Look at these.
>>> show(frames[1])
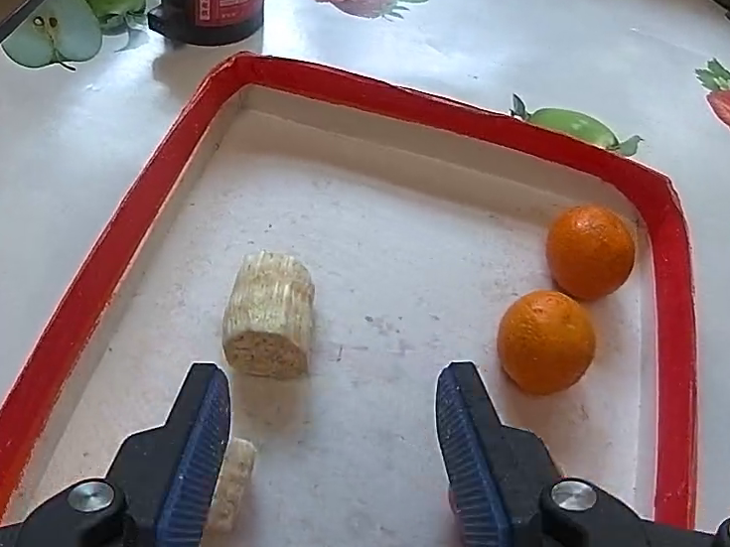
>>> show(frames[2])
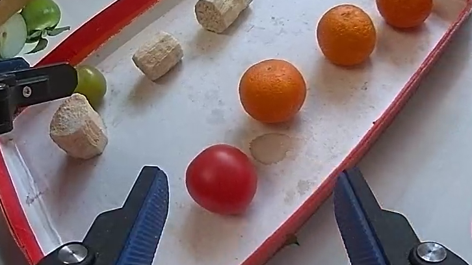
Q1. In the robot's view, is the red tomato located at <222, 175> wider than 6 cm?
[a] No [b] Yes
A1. [a] No

